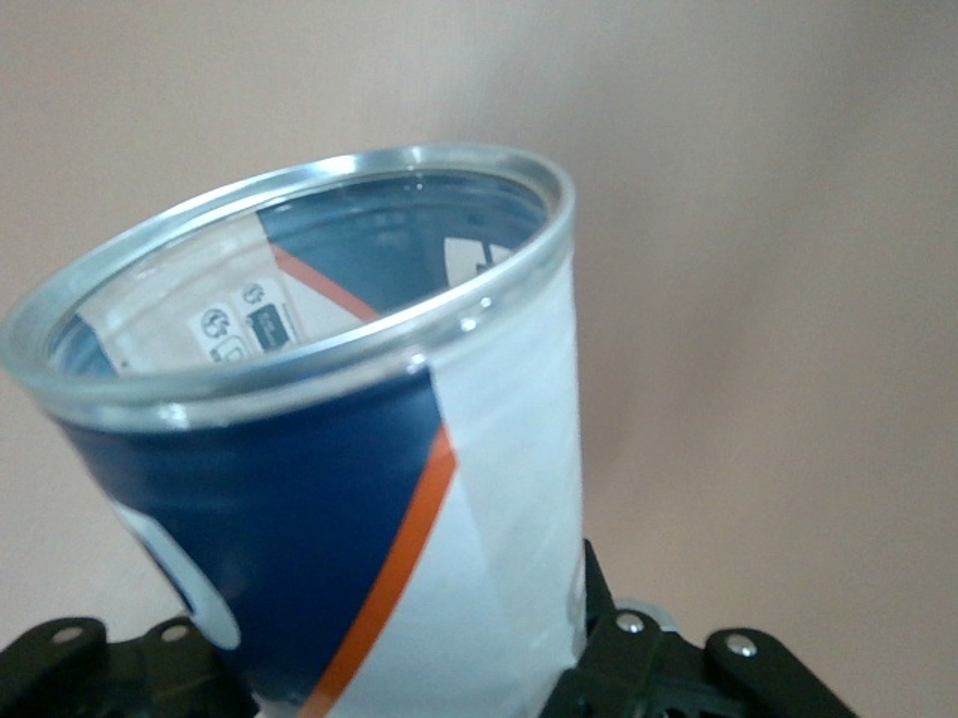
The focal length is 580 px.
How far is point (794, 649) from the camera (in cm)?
37.6
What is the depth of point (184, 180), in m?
0.286
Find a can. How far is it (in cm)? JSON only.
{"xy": [307, 374], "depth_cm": 6.9}
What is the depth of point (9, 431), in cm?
27.5
